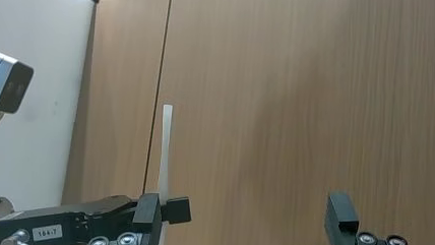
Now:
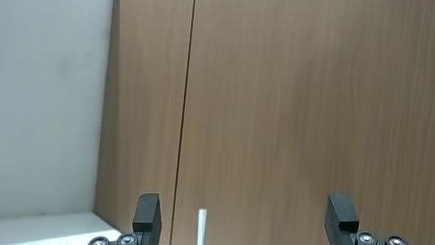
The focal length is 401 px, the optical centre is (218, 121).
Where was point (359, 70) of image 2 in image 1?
[314, 112]
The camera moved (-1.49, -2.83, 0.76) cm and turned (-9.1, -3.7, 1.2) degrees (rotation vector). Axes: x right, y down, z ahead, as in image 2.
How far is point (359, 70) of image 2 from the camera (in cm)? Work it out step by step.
Same point in image 1: (314, 112)
Lens distortion: small
With the camera's turn undone = (314, 112) rotated by (9.1, 3.7, -1.2) degrees = (343, 44)
Shift in y = 44 - 70 = -26 px
Pixels from centre = 44 - 121 = -77 px
Depth = (focal length * move down - pixels from centre * move ahead) / shift = (401 * (-2.83) - (-77) * 0.76) / (-26) = (-1134.83 - (-58.52)) / (-26) = -1076.31 / (-26) = 41.4 cm
